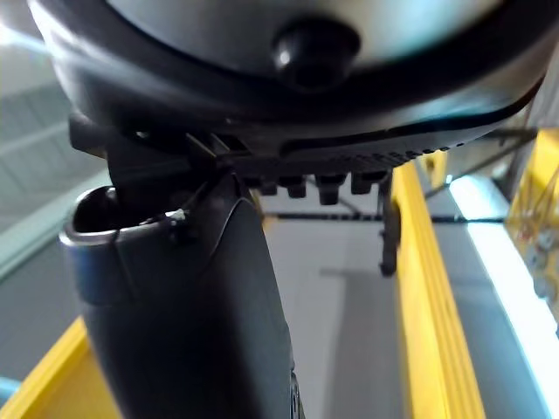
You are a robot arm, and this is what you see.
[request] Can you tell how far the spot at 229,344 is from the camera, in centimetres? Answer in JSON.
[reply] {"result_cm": 6}
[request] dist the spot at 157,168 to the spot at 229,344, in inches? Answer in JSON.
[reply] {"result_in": 2}
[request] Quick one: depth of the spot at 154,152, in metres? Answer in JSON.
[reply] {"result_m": 0.06}
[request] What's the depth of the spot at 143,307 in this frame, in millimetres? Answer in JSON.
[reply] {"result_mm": 54}
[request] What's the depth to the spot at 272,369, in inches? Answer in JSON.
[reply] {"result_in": 3}
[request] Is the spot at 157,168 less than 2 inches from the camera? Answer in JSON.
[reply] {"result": false}
